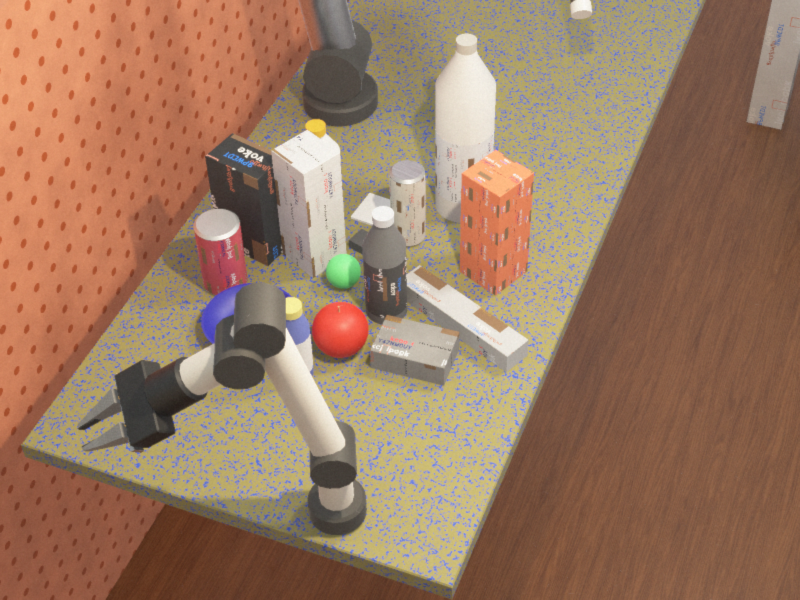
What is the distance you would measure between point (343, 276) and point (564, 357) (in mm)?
1212

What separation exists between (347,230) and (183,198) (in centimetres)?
55.0

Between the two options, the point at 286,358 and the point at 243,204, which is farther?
the point at 243,204

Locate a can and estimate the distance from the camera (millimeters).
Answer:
(220,250), 1942 millimeters

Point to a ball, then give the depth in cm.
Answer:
(343, 271), 198.4 cm

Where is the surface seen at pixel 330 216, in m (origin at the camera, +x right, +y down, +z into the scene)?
(-0.101, -0.122, 1.984)

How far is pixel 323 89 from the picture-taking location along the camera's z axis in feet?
7.36

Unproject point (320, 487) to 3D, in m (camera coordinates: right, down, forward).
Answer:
(-0.098, 0.232, 1.683)

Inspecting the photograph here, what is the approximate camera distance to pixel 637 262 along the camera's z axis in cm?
330.5

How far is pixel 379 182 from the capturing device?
7.169ft

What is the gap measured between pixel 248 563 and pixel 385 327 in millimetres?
994

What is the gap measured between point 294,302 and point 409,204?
0.29m

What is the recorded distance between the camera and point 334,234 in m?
2.02

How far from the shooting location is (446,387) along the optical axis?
1884 mm

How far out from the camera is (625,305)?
320.6 centimetres

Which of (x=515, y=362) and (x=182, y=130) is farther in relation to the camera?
(x=182, y=130)

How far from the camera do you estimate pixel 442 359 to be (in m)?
1.87

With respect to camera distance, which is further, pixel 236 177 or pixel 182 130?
pixel 182 130

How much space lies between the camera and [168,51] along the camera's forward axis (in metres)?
2.34
